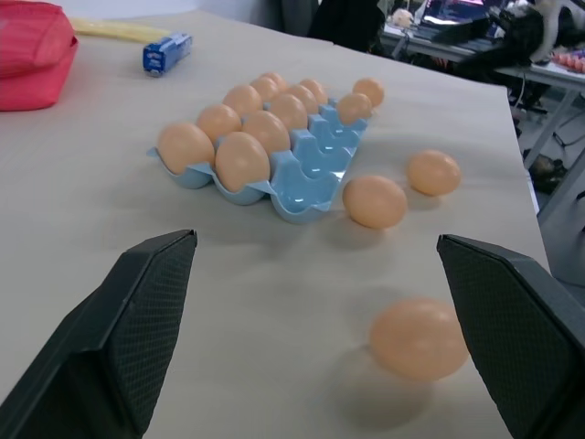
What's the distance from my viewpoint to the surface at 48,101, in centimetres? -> 36.8 centimetres
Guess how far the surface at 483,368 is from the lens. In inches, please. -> 3.1 inches
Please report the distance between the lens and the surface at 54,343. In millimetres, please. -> 57 millimetres
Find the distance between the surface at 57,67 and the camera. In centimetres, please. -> 37.9 centimetres
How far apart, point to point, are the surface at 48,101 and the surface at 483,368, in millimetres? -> 440 millimetres
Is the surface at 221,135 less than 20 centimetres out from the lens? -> No
